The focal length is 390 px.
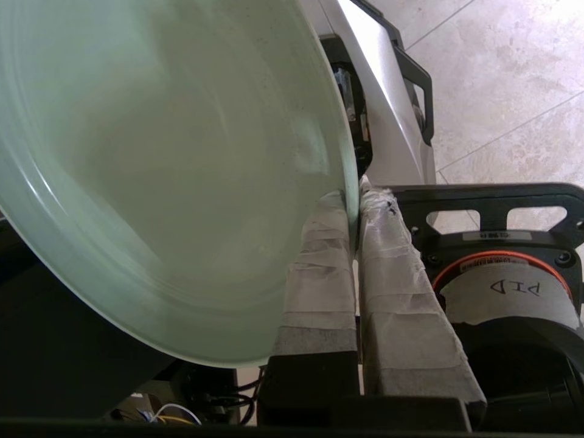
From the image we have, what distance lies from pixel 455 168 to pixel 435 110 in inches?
7.23

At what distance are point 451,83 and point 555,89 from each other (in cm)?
24.6

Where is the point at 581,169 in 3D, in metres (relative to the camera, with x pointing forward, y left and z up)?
(0.998, -0.779, 0.133)

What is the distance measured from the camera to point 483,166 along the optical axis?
3.513 ft

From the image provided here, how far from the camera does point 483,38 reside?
90.1 cm

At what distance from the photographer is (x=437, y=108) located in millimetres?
1015

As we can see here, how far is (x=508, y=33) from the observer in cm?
87.8

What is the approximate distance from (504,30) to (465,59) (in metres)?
0.10

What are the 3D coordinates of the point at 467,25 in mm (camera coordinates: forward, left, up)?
(894, -412, 454)

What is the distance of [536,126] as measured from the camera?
97.3cm

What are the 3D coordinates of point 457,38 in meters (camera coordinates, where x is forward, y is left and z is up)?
(0.916, -0.396, 0.432)

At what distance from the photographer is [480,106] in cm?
98.6

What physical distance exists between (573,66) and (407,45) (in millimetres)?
391

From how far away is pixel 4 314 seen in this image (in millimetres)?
265

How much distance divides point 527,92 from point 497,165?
0.20 meters

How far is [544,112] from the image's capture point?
0.95 meters

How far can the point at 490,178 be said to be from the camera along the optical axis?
108.1cm
